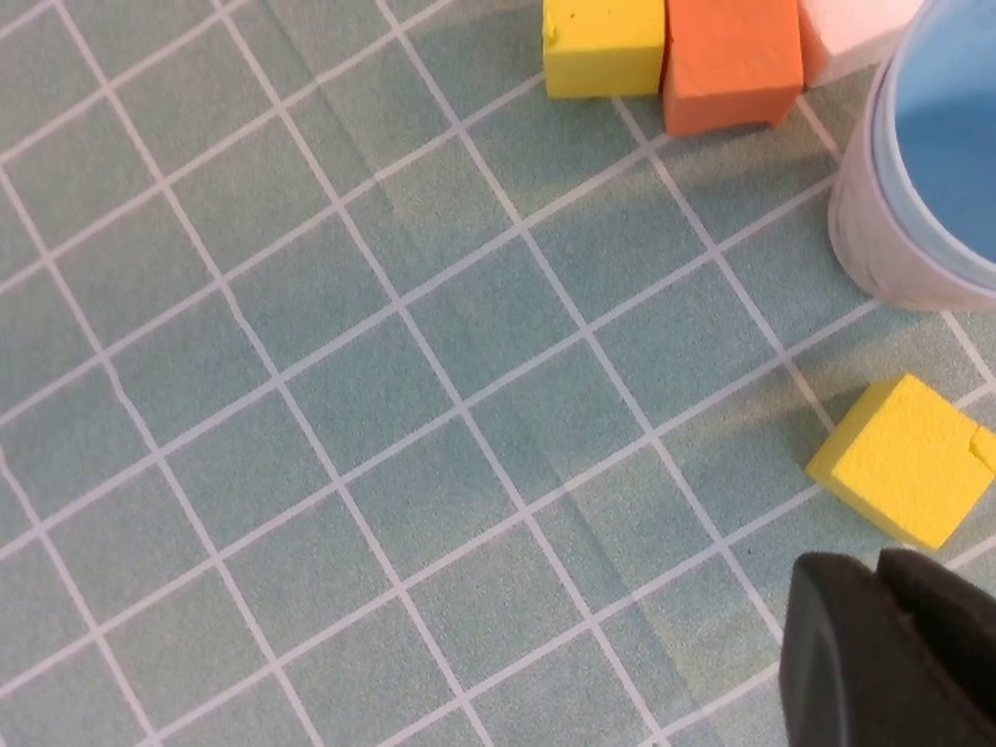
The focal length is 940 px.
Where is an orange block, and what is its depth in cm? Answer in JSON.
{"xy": [735, 50], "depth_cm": 28.1}
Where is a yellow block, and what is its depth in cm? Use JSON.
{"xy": [911, 462], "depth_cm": 26.3}
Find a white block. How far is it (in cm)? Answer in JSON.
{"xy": [848, 35], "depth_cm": 27.7}
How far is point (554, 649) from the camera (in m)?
0.303
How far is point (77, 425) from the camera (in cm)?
32.9
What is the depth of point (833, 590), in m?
0.102
